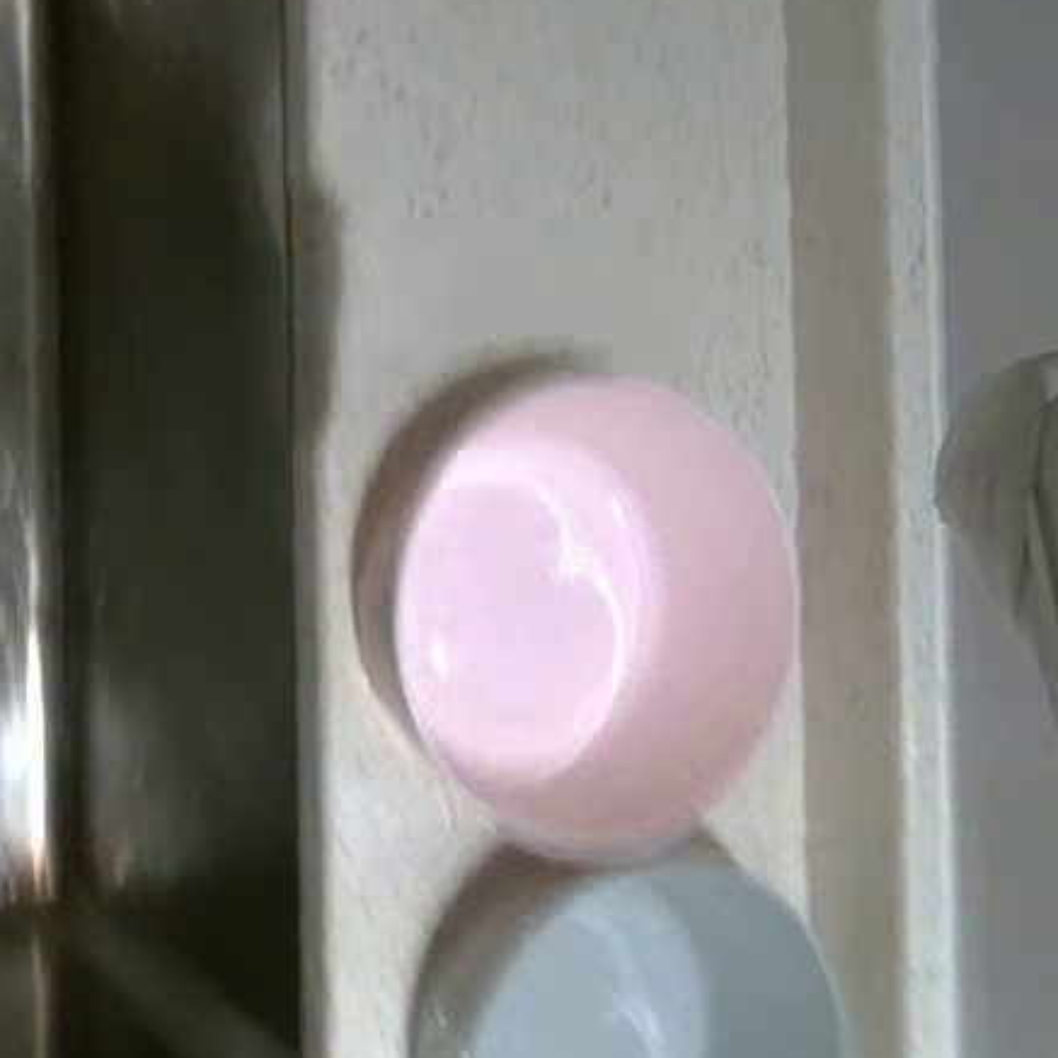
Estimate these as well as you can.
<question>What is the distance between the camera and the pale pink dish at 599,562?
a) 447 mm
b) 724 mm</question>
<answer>a)</answer>
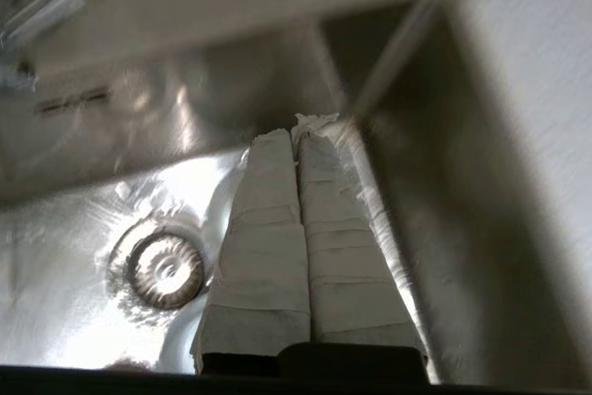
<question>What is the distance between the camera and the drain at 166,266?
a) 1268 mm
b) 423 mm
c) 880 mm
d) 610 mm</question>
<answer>b)</answer>
